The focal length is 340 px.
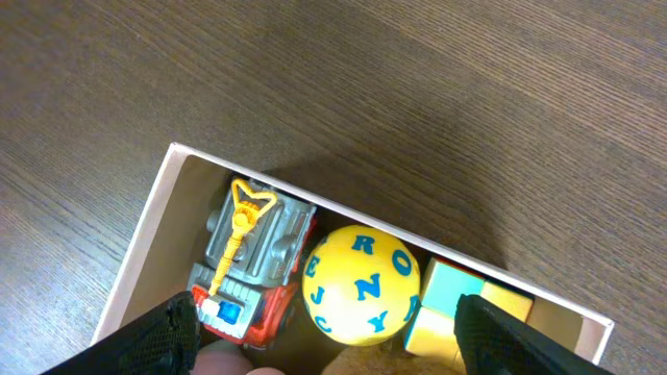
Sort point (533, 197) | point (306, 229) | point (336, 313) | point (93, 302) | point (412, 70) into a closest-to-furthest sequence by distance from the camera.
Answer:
point (336, 313), point (306, 229), point (533, 197), point (412, 70), point (93, 302)

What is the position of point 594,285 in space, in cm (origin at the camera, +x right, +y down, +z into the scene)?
(16.6, 6.3, 21.0)

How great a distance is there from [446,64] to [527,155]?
8.3cm

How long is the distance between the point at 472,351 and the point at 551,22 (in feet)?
0.786

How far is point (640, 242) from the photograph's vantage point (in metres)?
0.208

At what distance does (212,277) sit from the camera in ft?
0.566

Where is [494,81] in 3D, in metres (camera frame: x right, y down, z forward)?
(0.113, -0.072, 0.231)

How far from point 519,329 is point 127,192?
284mm

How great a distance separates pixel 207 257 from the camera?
0.176 m

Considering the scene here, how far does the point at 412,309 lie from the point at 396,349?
0.023 m

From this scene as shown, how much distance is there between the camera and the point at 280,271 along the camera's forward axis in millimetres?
184

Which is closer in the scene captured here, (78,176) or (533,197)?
(533,197)

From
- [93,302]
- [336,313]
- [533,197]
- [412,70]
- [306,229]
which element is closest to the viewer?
[336,313]

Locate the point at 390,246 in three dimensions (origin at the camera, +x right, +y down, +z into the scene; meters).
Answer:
(0.031, 0.031, 0.175)

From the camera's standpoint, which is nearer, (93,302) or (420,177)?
(420,177)

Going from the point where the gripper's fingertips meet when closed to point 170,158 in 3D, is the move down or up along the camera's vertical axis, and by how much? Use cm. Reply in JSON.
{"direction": "up", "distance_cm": 4.8}

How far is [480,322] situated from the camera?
8.1 centimetres

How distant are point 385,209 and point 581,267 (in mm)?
128

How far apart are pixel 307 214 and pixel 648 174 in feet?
0.706

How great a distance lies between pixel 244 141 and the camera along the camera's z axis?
0.256 m

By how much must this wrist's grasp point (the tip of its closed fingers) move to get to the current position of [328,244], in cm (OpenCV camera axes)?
(-0.1, -0.4, 8.8)

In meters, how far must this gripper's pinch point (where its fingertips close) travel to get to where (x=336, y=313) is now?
0.077

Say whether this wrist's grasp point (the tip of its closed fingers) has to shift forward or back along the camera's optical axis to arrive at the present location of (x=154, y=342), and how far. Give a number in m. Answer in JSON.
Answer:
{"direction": "back", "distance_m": 0.023}

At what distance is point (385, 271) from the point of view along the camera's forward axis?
168mm

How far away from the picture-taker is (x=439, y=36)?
0.240 m

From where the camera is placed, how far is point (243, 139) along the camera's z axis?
257 millimetres

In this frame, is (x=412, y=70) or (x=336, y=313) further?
(x=412, y=70)
